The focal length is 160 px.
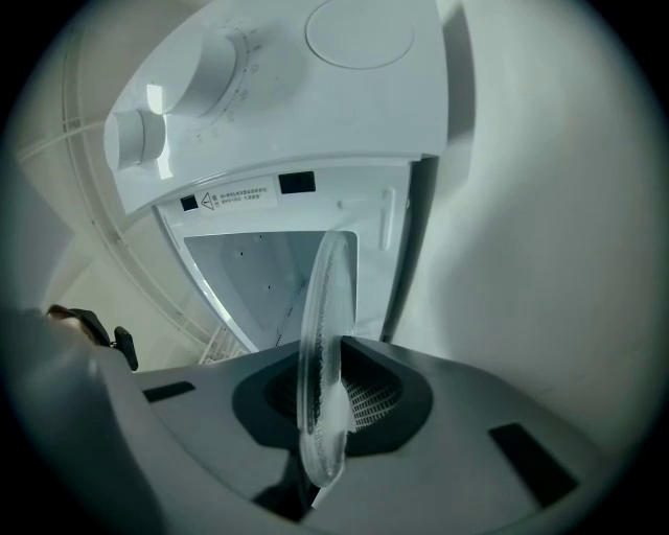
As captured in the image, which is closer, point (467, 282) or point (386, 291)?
point (467, 282)

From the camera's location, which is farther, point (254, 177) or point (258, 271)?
point (258, 271)

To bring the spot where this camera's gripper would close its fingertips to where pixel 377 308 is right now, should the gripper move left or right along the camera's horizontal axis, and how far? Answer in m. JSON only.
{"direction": "right", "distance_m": 0.047}

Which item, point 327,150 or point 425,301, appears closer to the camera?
point 327,150

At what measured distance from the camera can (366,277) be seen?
123 mm

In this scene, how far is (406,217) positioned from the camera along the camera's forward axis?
0.308 ft

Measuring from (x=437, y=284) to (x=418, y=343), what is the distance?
5.9 centimetres

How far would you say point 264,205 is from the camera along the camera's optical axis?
96mm

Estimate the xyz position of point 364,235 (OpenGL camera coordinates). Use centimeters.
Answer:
(1.9, 1.9, -10.2)

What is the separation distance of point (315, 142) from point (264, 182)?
0.054 metres

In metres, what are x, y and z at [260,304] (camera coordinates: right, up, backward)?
(-0.147, -0.079, -0.290)

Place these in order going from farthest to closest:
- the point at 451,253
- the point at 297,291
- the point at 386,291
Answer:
the point at 297,291, the point at 386,291, the point at 451,253

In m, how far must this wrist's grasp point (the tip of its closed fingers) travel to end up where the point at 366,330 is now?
0.074

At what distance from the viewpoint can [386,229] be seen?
0.318 ft

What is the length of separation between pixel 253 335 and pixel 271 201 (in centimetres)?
25.0

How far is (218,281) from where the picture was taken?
0.584 ft

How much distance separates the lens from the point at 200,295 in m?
0.175

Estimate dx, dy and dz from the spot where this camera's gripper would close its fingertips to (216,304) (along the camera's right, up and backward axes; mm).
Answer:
(-155, -2, -77)

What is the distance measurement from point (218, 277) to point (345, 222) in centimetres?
18.2

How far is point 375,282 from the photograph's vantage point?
0.406 feet

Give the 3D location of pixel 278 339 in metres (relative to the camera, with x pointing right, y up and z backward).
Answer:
(-0.129, -0.170, -0.329)

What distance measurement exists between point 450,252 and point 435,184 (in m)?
0.044

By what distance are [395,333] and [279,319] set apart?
10.75 inches

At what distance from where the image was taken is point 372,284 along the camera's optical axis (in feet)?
0.411

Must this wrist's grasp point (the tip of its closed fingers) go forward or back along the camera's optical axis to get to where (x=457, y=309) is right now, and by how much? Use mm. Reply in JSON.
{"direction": "back", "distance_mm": 38}

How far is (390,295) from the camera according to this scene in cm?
13.1

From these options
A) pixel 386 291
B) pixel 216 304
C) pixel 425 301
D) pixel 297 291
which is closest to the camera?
pixel 425 301
